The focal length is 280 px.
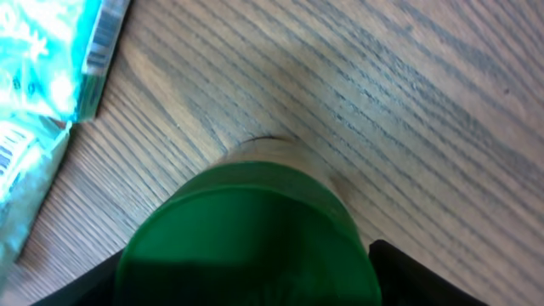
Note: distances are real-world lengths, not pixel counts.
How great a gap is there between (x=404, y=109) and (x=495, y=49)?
4.9 cm

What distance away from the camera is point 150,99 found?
0.475ft

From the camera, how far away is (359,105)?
0.452 ft

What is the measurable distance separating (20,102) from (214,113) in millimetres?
87

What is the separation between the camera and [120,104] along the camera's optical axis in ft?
0.481

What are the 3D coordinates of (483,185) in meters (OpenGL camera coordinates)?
(0.109, -0.017, -0.139)

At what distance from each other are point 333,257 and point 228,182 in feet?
0.099

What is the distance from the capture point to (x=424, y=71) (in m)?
0.133

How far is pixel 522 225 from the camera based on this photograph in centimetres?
14.1

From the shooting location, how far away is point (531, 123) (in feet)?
0.437

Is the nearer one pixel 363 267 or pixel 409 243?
pixel 363 267

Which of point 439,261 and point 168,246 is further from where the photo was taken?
point 439,261

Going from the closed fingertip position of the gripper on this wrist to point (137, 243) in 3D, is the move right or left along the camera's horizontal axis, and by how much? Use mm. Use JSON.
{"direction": "left", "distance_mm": 31}

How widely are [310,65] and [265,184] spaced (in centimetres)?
9.0

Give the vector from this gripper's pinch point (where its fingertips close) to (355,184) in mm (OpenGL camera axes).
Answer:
(45, 18, -49)

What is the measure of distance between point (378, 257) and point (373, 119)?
7.4cm

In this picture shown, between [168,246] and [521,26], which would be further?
[521,26]

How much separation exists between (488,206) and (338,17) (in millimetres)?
123

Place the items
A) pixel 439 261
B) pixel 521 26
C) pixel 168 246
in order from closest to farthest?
pixel 168 246
pixel 521 26
pixel 439 261

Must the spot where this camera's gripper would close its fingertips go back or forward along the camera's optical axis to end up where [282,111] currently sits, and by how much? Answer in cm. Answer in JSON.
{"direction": "forward", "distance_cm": 4.6}

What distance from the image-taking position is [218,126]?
0.145 metres

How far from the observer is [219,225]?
0.063 meters

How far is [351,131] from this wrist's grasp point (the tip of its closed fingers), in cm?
7.6

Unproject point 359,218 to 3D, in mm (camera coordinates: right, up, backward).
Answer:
(48, -36, -147)

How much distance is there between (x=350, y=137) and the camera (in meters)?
0.140

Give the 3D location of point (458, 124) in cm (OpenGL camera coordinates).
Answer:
(9.4, 1.4, -13.6)

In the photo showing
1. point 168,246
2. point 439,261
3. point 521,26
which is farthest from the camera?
point 439,261
